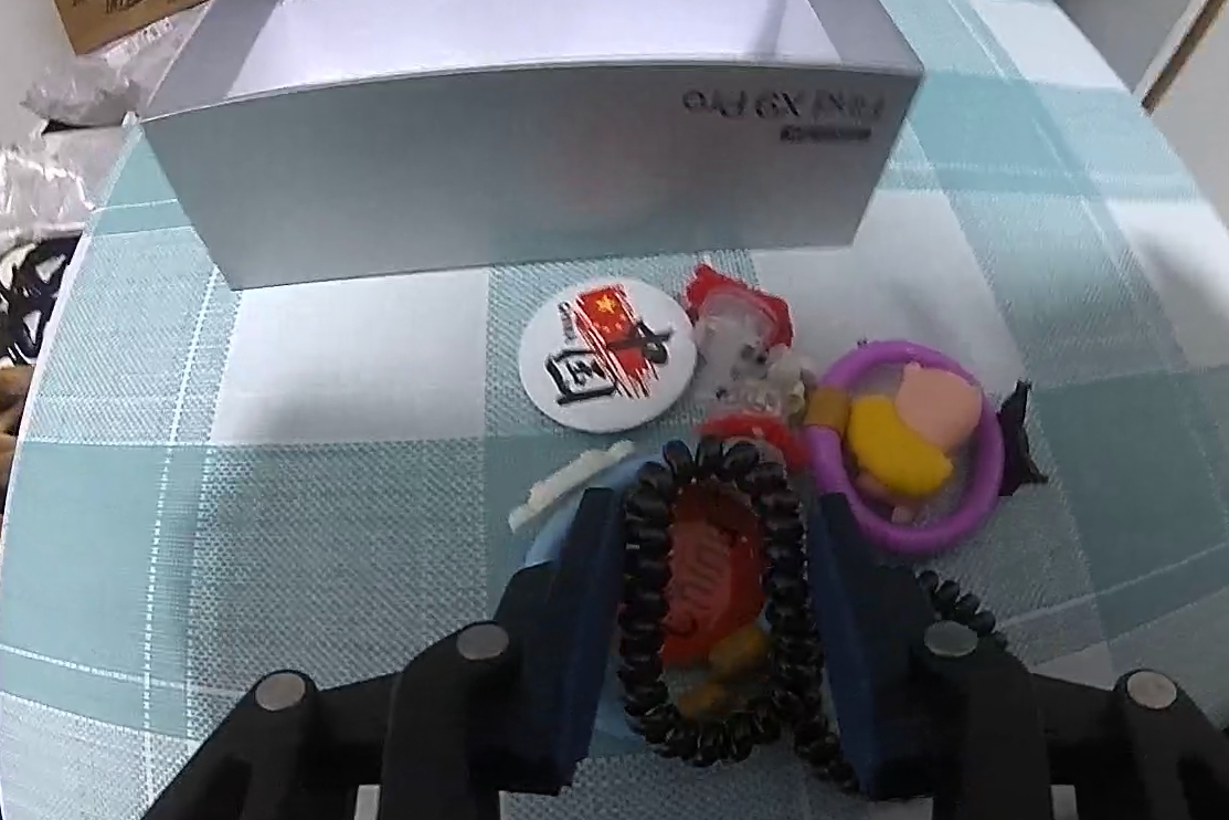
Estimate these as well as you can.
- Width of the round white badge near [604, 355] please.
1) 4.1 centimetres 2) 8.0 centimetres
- 1
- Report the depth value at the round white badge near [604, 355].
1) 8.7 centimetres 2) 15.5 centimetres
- 2
